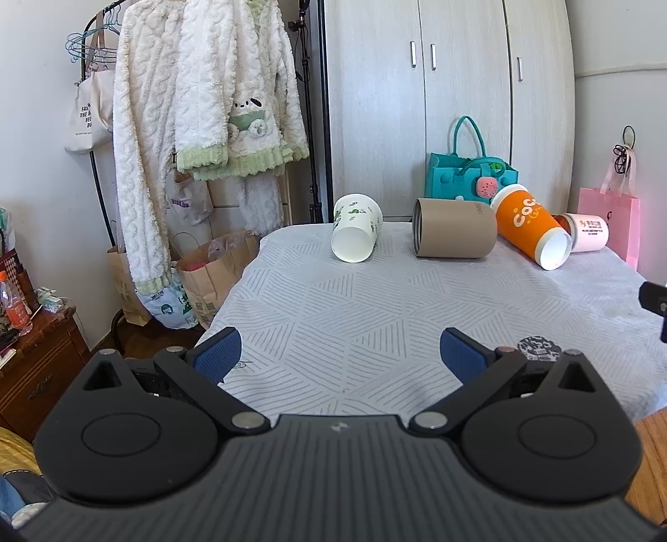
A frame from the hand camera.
(1) nearer the camera? pixel (183, 416) or pixel (86, 185)
Solution: Pixel (183, 416).
(2) I need to know if pixel (315, 53) is closer than 200 centimeters to the camera.
Solution: Yep.
(3) Estimate the camera's range to pixel (441, 221).
Solution: About 35.5 centimeters.
